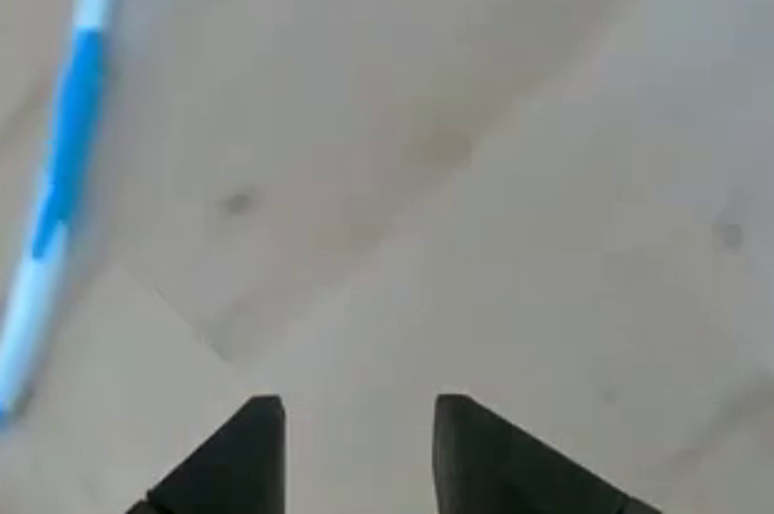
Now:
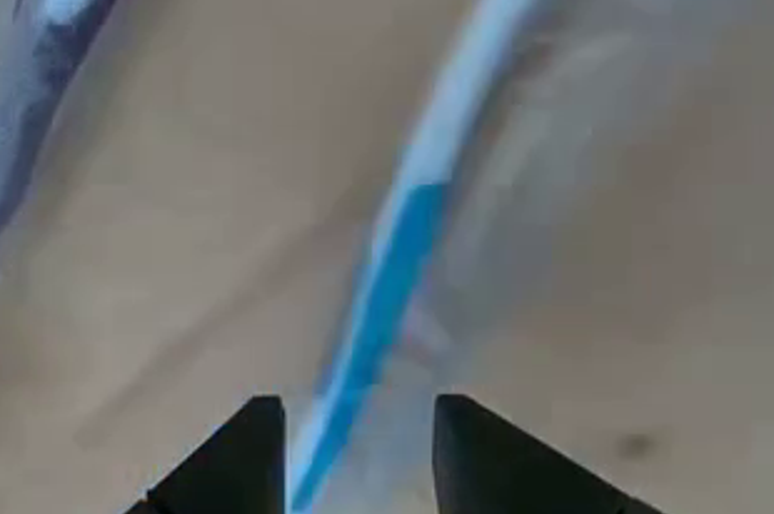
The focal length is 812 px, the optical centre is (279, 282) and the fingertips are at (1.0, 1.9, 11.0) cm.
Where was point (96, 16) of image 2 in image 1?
out of view
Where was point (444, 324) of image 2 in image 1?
[115, 141]
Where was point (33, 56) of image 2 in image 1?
out of view
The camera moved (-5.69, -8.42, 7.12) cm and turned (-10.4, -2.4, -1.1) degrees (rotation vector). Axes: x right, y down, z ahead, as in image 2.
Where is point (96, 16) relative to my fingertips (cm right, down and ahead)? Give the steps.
In image 1: out of view, so can't triangulate
Estimated depth ≈ 11.8 cm
Right of the camera = (x - centre x) · depth / focal length = (96 - 279) · 11.8 / 812 = -2.7 cm
Down from the camera = (y - centre y) · depth / focal length = (16 - 282) · 11.8 / 812 = -3.9 cm
Offset = (right, down, depth) - fingertips = (-2.7, -3.9, 11.8) - (1.0, 1.9, 11.0) = (-3.7, -5.8, 0.8) cm
Between the fingers? no
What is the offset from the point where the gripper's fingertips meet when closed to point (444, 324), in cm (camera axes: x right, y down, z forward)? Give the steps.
In image 1: (115, 141)
Lens distortion: small
With the camera's turn undone = (115, 141) rotated by (10.4, 2.4, 1.1) degrees = (147, -19)
Shift in y = -19 - 324 = -343 px
Pixels from centre = -19 - 282 = -301 px
Depth = (focal length · move down - pixels from centre · move ahead) / shift = (812 · (-8.42) - (-301) · 7.12) / (-343) = (-6837.04 - (-2143.12)) / (-343) = -4693.92 / (-343) = 13.7 cm
Right of the camera = (x - centre x) · depth / focal length = (444 - 279) · 13.7 / 812 = 2.8 cm
Down from the camera = (y - centre y) · depth / focal length = (324 - 282) · 13.7 / 812 = 0.7 cm
Offset = (right, down, depth) - fingertips = (2.8, 0.7, 13.7) - (1.0, 1.9, 11.0) = (1.8, -1.2, 2.7) cm
Between the fingers? no
